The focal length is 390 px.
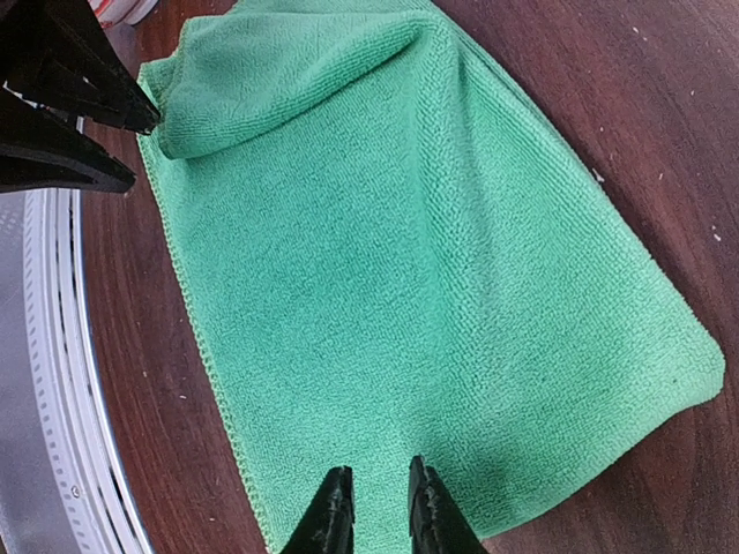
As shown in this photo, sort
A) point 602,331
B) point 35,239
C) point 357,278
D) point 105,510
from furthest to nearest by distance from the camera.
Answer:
point 35,239, point 105,510, point 357,278, point 602,331

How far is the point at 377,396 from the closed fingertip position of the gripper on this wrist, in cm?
3.2

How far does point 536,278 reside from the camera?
0.339 feet

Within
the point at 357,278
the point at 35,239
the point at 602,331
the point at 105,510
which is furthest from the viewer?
the point at 35,239

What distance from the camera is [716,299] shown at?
0.308 feet

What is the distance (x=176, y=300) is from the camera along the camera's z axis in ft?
0.58

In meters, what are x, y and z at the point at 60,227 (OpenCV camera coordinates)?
(-0.255, -0.038, 0.245)

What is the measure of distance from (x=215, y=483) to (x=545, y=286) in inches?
6.56

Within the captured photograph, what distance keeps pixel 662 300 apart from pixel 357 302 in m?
0.09

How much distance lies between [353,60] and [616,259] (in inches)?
4.16

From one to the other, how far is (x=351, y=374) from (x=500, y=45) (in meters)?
0.14

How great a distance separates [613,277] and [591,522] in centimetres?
8.5

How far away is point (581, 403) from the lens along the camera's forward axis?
89 millimetres

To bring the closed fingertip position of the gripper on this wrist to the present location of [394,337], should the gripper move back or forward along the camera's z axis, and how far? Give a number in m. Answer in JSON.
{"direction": "forward", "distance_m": 0.028}

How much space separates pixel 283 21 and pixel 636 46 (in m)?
0.15

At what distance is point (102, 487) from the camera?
0.20 meters

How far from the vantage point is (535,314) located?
102 mm

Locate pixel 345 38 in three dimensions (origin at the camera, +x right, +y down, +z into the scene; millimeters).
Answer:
(-11, -85, 124)

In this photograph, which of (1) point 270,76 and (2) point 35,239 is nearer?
(1) point 270,76

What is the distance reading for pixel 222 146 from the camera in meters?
0.15

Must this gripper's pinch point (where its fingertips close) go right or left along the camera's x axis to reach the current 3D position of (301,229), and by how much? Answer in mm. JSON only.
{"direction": "left", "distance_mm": 27}

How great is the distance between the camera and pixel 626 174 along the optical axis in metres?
0.11

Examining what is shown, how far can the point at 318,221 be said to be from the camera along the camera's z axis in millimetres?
134

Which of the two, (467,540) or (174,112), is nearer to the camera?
(467,540)

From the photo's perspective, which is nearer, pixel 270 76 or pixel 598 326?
pixel 598 326

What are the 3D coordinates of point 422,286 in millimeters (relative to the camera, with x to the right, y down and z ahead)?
(14, 4, 118)

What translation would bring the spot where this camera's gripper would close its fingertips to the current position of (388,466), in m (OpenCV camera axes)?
(0.003, 0.007, 0.022)
